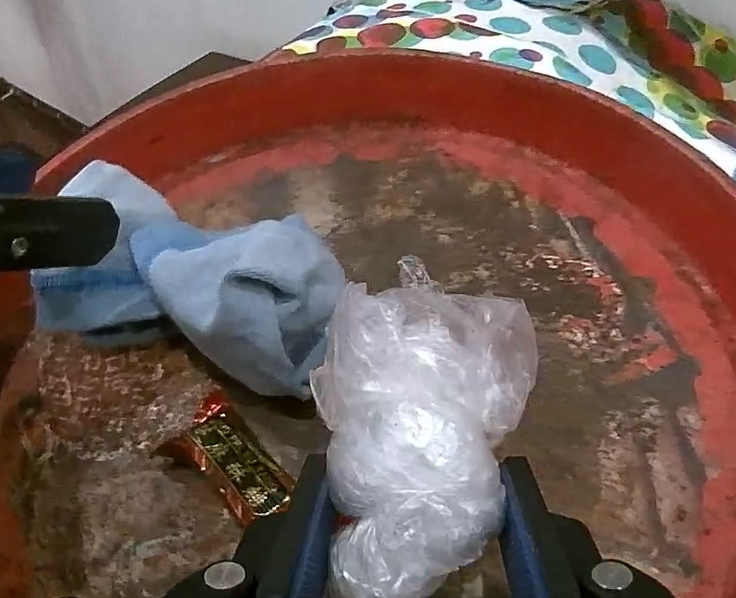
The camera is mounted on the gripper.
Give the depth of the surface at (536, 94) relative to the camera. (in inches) 9.1
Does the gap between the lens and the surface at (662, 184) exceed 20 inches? no
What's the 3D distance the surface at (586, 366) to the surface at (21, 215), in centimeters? 17.5
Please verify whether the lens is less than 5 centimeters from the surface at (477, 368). no
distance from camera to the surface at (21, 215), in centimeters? 11.1
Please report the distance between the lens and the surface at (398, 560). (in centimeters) 9.0
